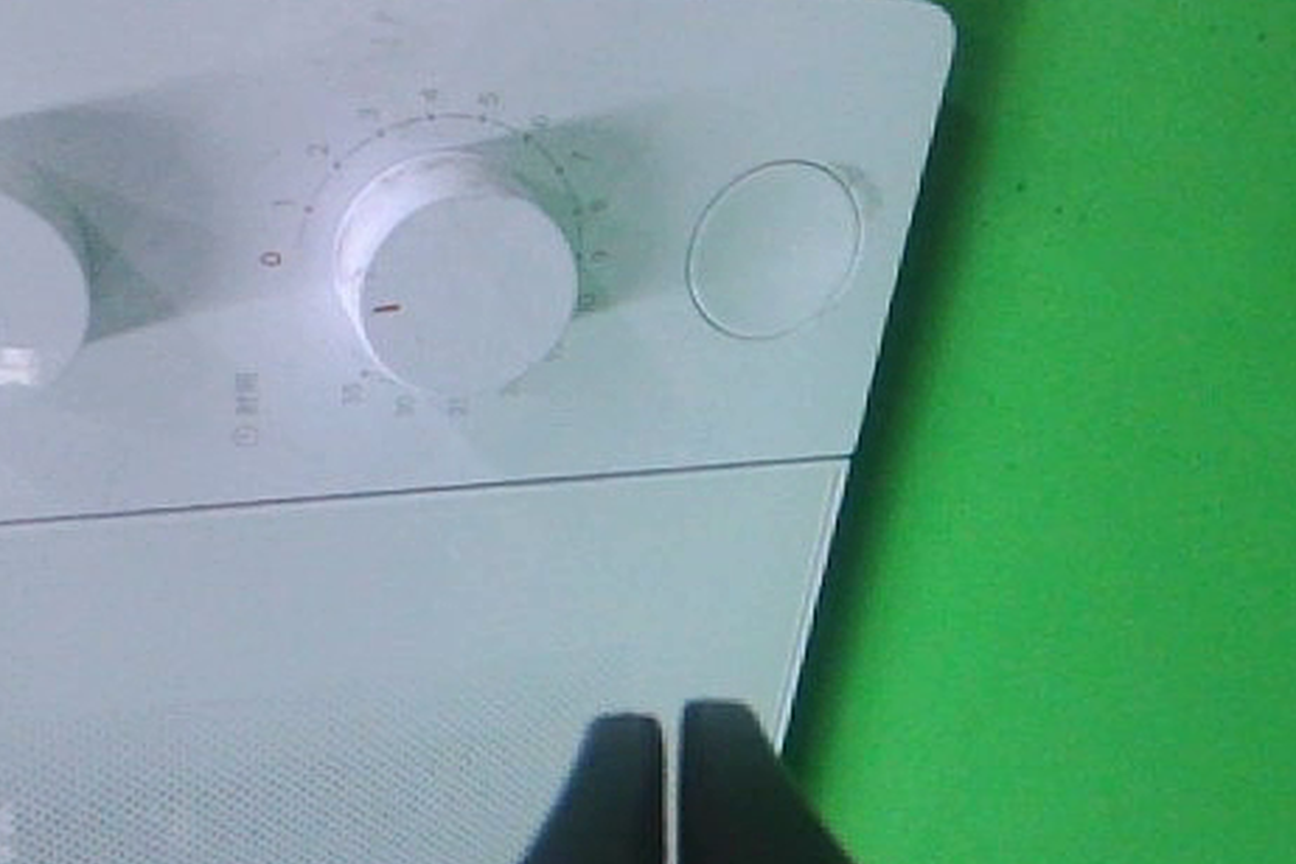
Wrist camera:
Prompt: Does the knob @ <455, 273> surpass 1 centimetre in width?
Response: yep

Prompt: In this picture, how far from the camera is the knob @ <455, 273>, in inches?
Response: 8.5

